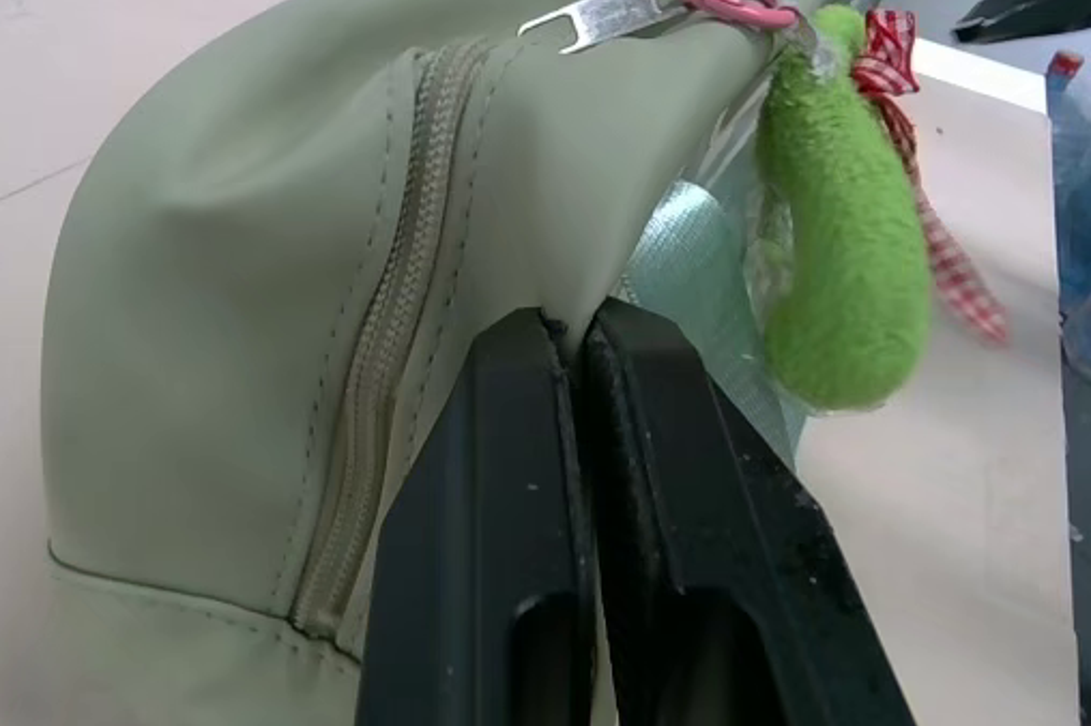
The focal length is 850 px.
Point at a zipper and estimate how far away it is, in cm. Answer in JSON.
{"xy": [449, 69], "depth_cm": 10.8}
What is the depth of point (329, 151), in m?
0.108
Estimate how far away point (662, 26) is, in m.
0.136
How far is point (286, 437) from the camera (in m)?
0.119
